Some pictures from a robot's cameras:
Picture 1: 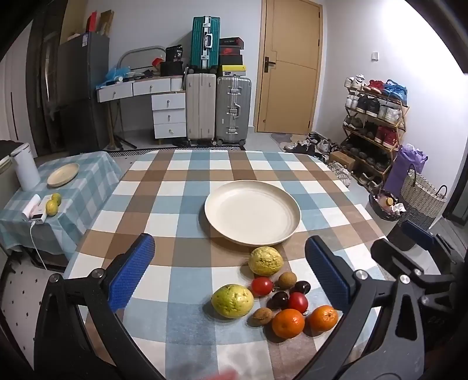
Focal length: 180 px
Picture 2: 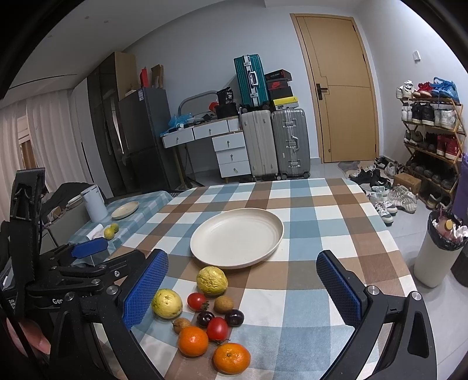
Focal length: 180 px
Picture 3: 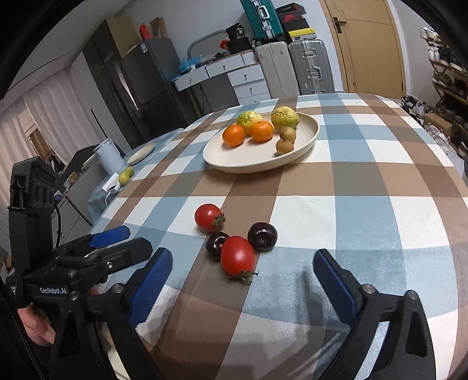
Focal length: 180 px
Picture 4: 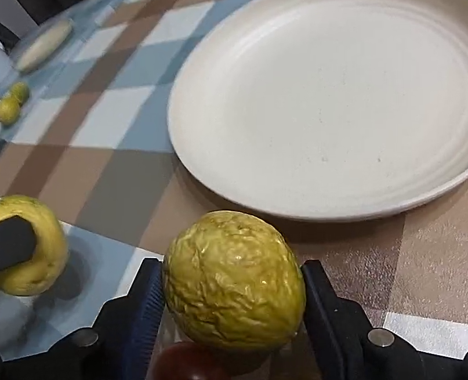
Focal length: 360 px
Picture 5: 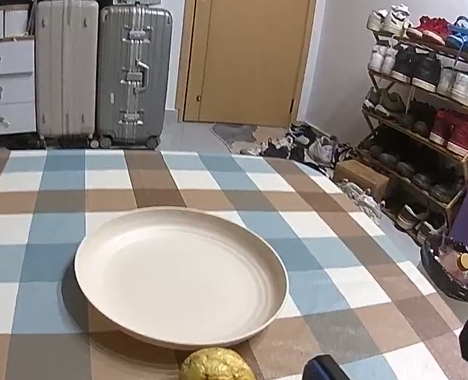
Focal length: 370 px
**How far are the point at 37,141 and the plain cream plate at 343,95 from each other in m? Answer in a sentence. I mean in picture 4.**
The estimated distance from the plain cream plate at 343,95 to the point at 37,141 is 0.29 m.

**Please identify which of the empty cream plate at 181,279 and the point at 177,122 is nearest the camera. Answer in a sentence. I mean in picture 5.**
In the depth comparison of the empty cream plate at 181,279 and the point at 177,122, the closer one is the empty cream plate at 181,279.

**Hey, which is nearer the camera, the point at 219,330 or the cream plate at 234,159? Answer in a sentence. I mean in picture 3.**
Looking at the point at 219,330 and the cream plate at 234,159, what sits nearer the lens is the point at 219,330.

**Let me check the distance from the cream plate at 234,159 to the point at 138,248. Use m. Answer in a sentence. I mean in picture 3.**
The distance of the cream plate at 234,159 from the point at 138,248 is about 0.21 m.

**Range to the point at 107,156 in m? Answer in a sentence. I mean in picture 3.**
The depth of the point at 107,156 is 0.87 m.

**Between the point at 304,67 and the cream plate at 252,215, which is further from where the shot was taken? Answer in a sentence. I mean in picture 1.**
Between the cream plate at 252,215 and the point at 304,67, the one lying at greater depth is the point at 304,67.

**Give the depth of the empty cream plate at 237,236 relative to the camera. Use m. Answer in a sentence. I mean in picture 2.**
Measured from the camera, the empty cream plate at 237,236 is 0.39 m away.

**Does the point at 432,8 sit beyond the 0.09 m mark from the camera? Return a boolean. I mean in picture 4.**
true

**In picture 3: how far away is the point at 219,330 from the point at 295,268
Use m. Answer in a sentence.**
The distance from the point at 295,268 to the point at 219,330 is 0.08 m.

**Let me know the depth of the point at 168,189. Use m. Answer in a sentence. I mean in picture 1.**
The z-distance from the camera to the point at 168,189 is 0.44 m.

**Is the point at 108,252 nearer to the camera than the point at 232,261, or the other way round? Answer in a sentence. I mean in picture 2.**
Weighing the point at 232,261 against the point at 108,252 for camera distance, the nearer is the point at 232,261.

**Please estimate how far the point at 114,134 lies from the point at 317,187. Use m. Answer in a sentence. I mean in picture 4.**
The Euclidean distance from the point at 114,134 to the point at 317,187 measures 0.17 m.

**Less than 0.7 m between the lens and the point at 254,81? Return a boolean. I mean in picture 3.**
false

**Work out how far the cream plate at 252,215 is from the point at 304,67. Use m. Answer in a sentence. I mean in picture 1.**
The straight-line distance between the cream plate at 252,215 and the point at 304,67 is 2.62 m.

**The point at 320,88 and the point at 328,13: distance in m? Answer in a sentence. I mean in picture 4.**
The vector from the point at 320,88 to the point at 328,13 has a length of 0.08 m.

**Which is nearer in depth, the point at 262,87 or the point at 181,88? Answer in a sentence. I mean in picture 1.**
In the comparison between the point at 262,87 and the point at 181,88, the closer to the camera is the point at 181,88.

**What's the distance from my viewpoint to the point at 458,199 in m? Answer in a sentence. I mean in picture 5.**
The point at 458,199 has a depth from the camera of 1.47 m.

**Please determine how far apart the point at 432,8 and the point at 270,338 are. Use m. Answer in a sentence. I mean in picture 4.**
Measured point to point, the point at 432,8 and the point at 270,338 are 0.21 m apart.

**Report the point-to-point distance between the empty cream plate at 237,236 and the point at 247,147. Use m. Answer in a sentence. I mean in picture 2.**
The Euclidean distance from the empty cream plate at 237,236 to the point at 247,147 measures 1.59 m.

